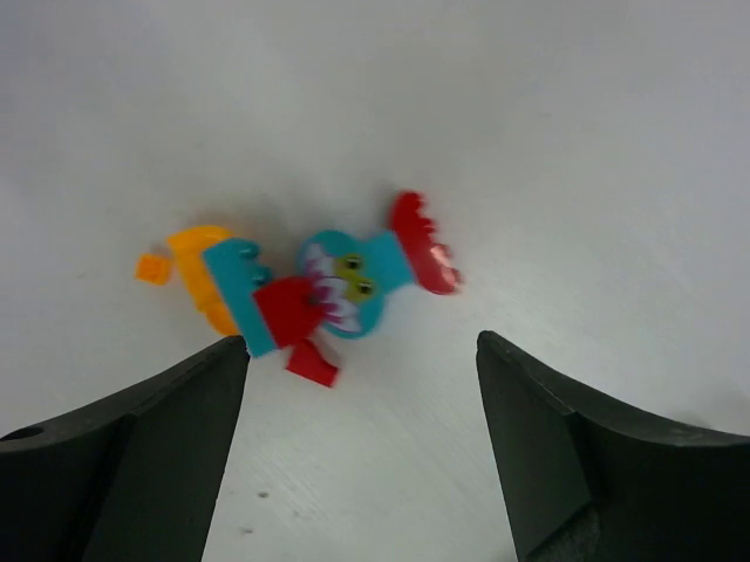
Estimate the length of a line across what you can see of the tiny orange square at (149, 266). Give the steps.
Real size ≈ 2.0 cm
Opposite edges: (138, 264), (169, 272)
Size in pixels = √((169 - 138)² + (272 - 264)²) = 32 px
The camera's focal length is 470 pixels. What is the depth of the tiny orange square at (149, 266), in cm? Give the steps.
Depth = focal length × real size / size in pixels = 470 × 2.0 / 32 = 29.4 cm
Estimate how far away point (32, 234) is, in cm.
29.1
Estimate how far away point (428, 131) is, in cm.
28.2
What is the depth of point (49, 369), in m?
0.296
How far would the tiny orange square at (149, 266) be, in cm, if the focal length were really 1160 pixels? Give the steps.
Depth = focal length × real size / size in pixels = 1160 × 2.0 / 32 = 72.5 cm
